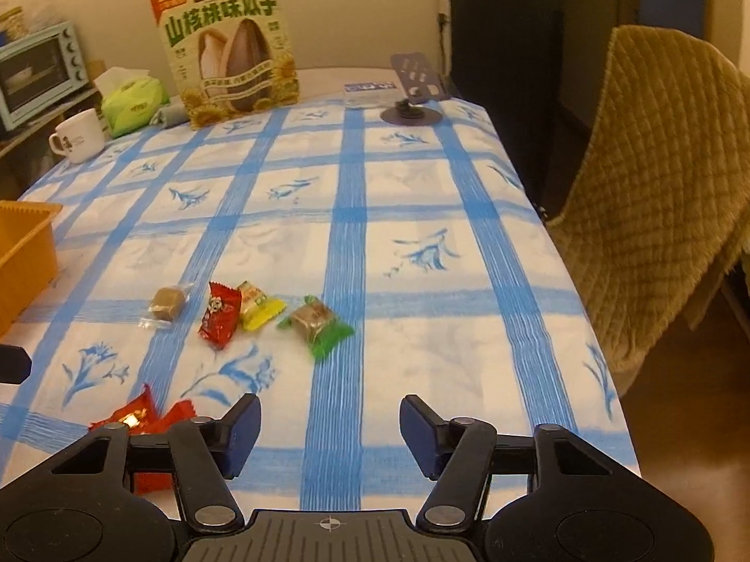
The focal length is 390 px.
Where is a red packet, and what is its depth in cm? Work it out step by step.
Pixel: (221, 318)
Edge pixels: (214, 345), (227, 286)
Size in pixels = sqrt((227 - 214)**2 + (345 - 286)**2) = 60 px
Real size ~ 3.8 cm
Depth = focal length * real size / size in pixels = 390 * 3.8 / 60 = 24.7 cm
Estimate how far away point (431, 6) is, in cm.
89.7
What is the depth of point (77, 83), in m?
1.058
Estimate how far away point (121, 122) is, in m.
0.620
